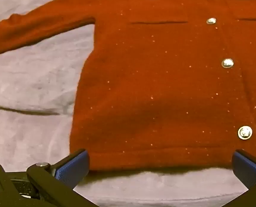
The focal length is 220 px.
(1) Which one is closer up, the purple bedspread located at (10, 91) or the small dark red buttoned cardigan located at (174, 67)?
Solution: The small dark red buttoned cardigan is the nearer one.
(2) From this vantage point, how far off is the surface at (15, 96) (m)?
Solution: The camera is 0.374 metres from the surface at (15, 96).
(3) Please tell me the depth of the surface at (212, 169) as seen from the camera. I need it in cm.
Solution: 25.9 centimetres or so.
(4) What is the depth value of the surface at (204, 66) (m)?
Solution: About 0.314 metres from the camera.
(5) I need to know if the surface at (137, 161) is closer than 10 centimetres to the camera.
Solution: No
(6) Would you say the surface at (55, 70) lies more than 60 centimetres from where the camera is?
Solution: No
